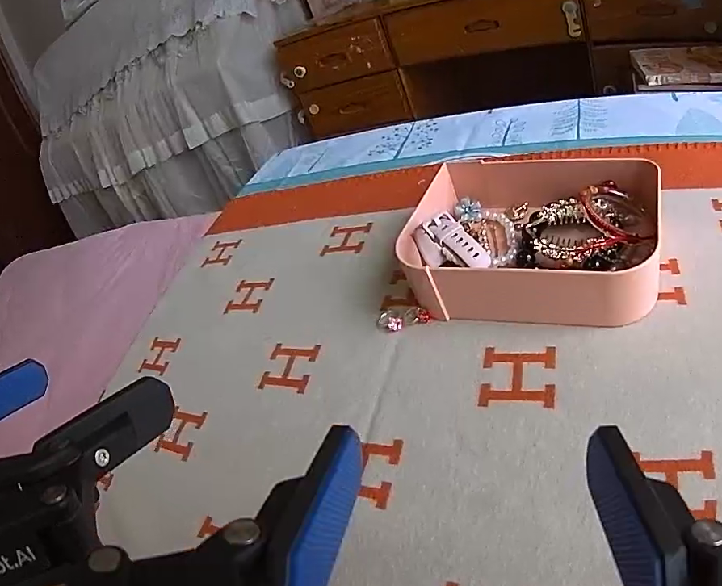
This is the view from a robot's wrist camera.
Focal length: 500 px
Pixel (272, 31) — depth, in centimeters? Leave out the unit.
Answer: 137.8
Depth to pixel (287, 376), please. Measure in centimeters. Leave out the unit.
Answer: 36.3
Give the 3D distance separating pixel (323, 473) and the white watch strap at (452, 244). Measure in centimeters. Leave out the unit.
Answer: 23.3
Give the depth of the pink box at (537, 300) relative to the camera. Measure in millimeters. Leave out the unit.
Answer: 287
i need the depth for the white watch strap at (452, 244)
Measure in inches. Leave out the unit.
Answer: 12.3
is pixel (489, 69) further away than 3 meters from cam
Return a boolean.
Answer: False
